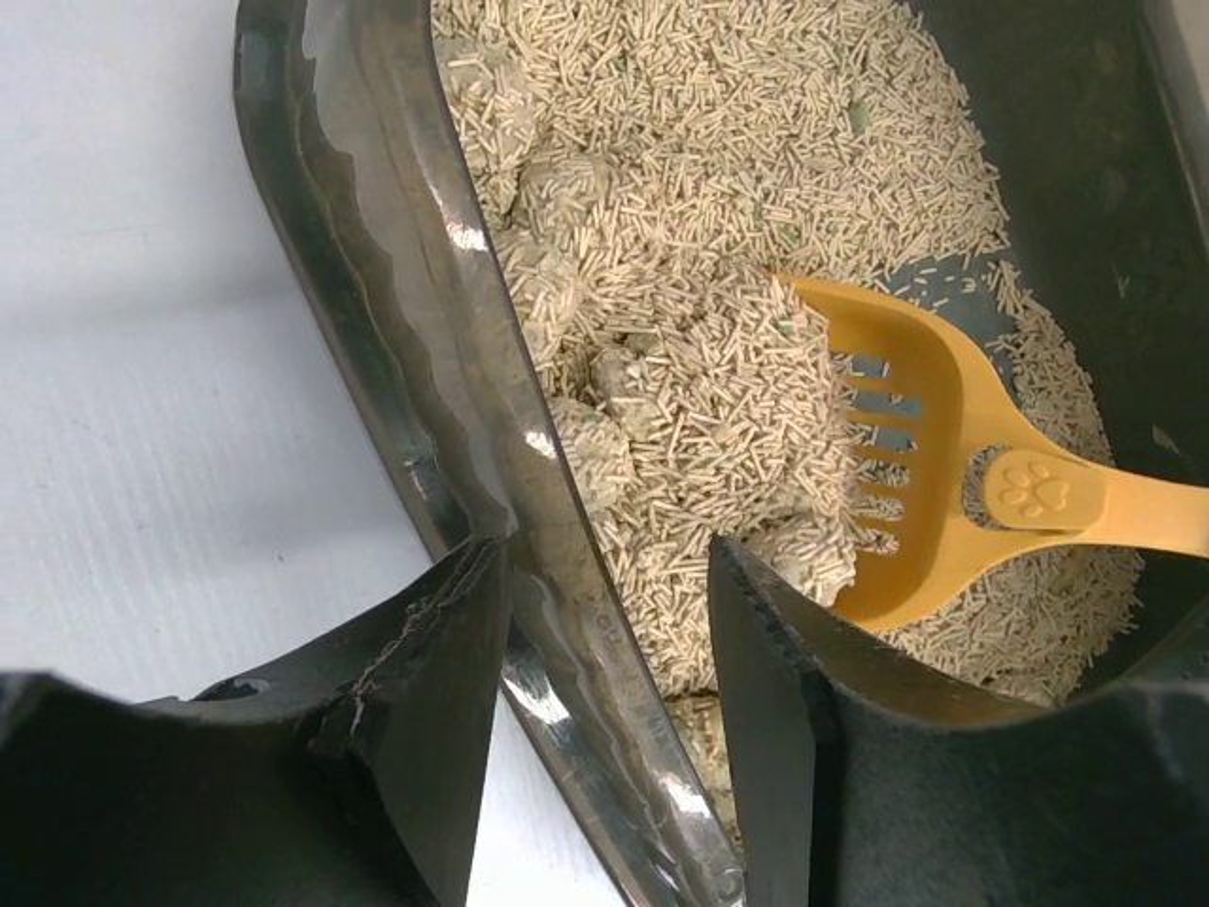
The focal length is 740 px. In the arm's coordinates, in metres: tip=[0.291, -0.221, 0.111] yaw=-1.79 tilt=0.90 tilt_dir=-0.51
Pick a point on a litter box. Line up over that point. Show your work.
Litter box: pixel (1089, 89)
Spot straight below the gripper: (602, 549)
Error right in the picture ≈ 0.176 m
Error up in the picture ≈ 0.135 m
Picture right, in the arm's axes = (cos(yaw), sin(yaw)) = (cos(-1.79), sin(-1.79)) = (-0.217, -0.976)
Picture up, in the arm's axes = (-sin(yaw), cos(yaw)) = (0.976, -0.217)
Move = error right × picture right + error up × picture up = 0.176 × (-0.217, -0.976) + 0.135 × (0.976, -0.217) = (0.094, -0.201) m
Goal = tip + move = (0.291, -0.221) + (0.094, -0.201) = (0.385, -0.422) m
Distance to move = √(0.094² + (-0.201)²) = 0.222 m
Lined up already (within 0.02 m)? 0.222 ≥ 0.02, so no
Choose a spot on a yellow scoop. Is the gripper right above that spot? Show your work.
Yellow scoop: pixel (1051, 499)
Spot straight below the gripper: (602, 549)
Error right in the picture ≈ 0.119 m
Error up in the picture ≈ 0.007 m
Picture right, in the arm's axes = (cos(yaw), sin(yaw)) = (cos(-1.79), sin(-1.79)) = (-0.217, -0.976)
Picture up, in the arm's axes = (-sin(yaw), cos(yaw)) = (0.976, -0.217)
Move = error right × picture right + error up × picture up = 0.119 × (-0.217, -0.976) + 0.007 × (0.976, -0.217) = (-0.019, -0.118) m
Goal = tip + move = (0.291, -0.221) + (-0.019, -0.118) = (0.272, -0.339) m
Distance to move = √((-0.019)² + (-0.118)²) = 0.120 m
Lined up (within 0.02 m)? 0.120 ≥ 0.02, so no
